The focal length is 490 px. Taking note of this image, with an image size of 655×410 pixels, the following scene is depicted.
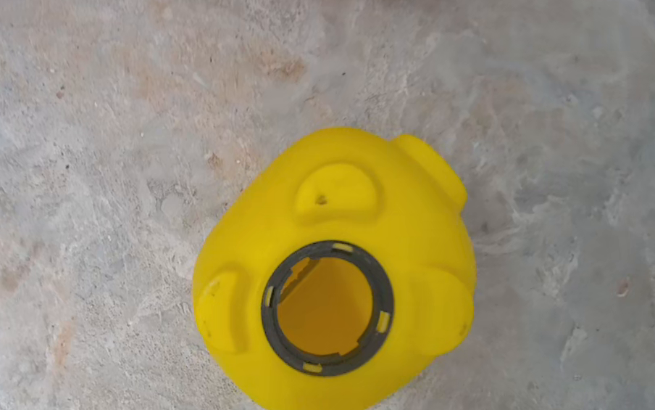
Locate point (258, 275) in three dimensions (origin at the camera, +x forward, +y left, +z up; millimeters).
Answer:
(171, 26, -24)

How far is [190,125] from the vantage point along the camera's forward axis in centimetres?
26.7

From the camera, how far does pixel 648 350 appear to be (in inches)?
12.79

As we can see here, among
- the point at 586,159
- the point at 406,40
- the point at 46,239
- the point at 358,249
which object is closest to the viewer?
the point at 358,249

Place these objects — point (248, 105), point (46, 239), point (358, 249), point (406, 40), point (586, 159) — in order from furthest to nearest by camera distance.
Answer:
1. point (586, 159)
2. point (406, 40)
3. point (248, 105)
4. point (46, 239)
5. point (358, 249)

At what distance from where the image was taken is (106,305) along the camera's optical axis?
0.240 m

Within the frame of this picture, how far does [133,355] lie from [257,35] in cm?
17.8

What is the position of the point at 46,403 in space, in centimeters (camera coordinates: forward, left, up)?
(22.3, 14.8, -9.7)

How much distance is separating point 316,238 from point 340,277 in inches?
0.87

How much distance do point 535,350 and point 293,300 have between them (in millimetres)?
180

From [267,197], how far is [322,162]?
2.3 centimetres

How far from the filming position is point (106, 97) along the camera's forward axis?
0.840 feet

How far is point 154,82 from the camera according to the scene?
265 millimetres

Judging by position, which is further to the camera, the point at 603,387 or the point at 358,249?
the point at 603,387

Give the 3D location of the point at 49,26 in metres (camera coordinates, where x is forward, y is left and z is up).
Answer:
(0.253, 0.151, 0.091)

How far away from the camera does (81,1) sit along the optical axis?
259 millimetres

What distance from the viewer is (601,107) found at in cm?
33.7

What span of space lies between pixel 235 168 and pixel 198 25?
0.077 m

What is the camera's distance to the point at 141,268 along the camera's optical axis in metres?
0.248

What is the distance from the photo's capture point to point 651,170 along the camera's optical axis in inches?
13.42

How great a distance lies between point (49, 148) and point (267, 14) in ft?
0.456

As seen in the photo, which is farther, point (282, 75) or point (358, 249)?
point (282, 75)
